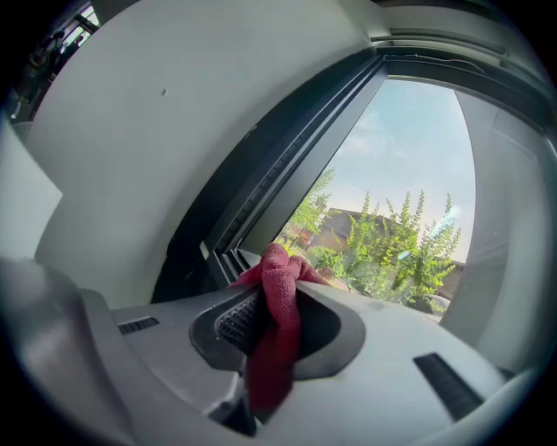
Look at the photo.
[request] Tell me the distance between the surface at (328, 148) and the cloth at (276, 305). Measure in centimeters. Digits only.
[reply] 23.5
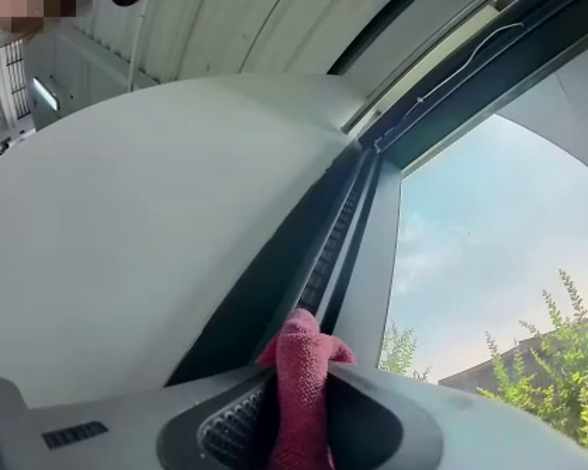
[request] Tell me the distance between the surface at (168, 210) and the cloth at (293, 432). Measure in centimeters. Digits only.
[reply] 17.7
